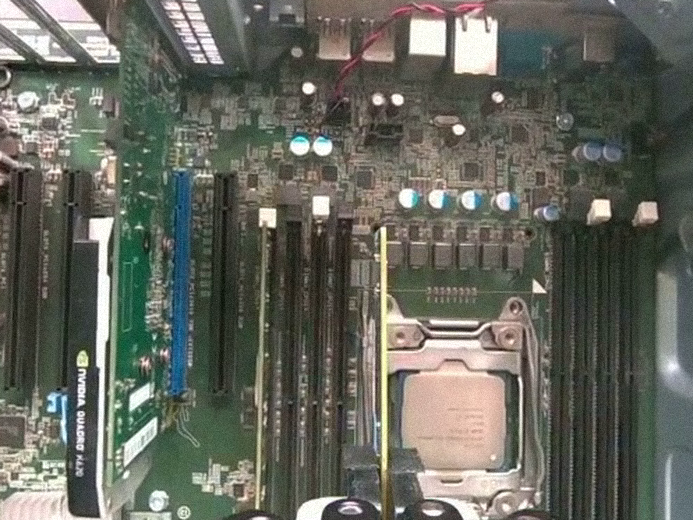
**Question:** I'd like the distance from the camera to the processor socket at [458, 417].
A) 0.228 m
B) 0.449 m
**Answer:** A)

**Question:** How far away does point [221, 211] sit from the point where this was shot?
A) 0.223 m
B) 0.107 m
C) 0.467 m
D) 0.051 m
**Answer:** A)

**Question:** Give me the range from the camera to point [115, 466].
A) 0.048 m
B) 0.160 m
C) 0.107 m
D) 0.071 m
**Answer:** B)

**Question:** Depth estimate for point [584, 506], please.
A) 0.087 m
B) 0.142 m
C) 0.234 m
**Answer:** C)

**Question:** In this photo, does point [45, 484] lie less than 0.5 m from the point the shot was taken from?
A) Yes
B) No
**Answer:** A)

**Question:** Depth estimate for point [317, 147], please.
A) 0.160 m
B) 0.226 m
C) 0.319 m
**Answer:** B)

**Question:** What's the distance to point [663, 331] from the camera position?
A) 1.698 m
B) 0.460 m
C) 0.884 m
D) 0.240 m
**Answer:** D)

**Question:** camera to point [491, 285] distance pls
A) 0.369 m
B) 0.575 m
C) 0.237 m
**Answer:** C)

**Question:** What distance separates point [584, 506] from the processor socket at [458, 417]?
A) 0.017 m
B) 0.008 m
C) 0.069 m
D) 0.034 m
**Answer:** C)

